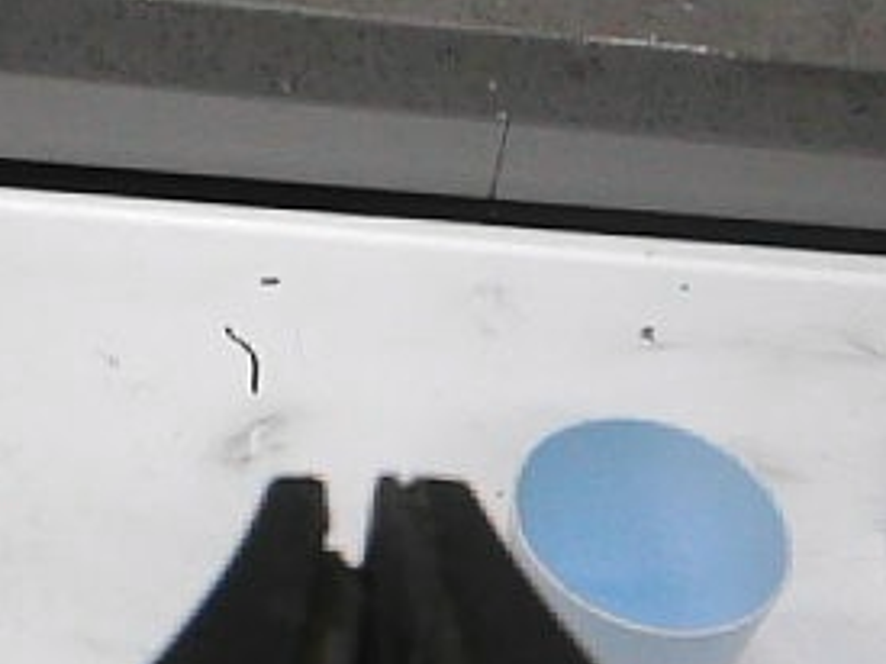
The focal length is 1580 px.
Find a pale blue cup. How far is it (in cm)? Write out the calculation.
Pixel: (652, 543)
Opposite edges: (545, 442), (745, 642)
Size in the image = √((745 − 545)² + (642 − 442)²) = 283 px
Actual size ≈ 7.8 cm
Depth = focal length × actual size / size in the image = 1580 × 7.8 / 283 = 43.5 cm
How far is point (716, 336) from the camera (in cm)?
61.4
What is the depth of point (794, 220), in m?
0.668
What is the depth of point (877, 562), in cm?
53.2
